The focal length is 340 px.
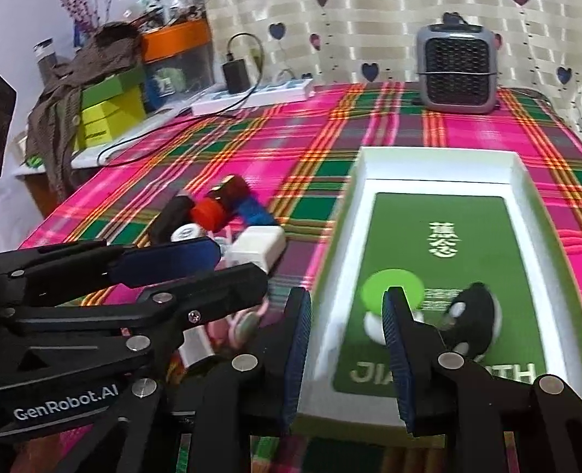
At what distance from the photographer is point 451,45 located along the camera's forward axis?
36.2cm

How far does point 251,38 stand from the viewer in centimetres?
76.3

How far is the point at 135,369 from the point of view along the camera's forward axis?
0.257ft

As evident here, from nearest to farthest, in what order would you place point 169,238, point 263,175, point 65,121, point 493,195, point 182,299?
1. point 182,299
2. point 493,195
3. point 169,238
4. point 263,175
5. point 65,121

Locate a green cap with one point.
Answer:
(388, 278)

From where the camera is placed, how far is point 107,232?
355 mm

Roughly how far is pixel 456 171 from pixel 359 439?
0.243 meters

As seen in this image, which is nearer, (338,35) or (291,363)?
(291,363)

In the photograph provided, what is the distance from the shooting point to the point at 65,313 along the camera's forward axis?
90mm

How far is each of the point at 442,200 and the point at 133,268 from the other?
24.0 centimetres

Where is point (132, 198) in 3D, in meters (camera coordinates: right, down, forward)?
(-0.212, -0.046, 0.409)

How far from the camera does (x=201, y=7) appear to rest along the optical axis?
76.5 cm

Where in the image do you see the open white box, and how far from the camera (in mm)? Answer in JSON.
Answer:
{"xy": [525, 179], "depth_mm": 217}

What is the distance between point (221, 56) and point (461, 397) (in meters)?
0.950

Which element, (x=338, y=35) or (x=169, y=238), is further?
(x=338, y=35)

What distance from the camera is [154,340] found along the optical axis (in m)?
0.091

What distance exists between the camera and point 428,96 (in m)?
0.423

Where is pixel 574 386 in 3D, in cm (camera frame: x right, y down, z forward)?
(13.8, 8.2, 11.3)

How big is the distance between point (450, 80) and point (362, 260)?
326mm
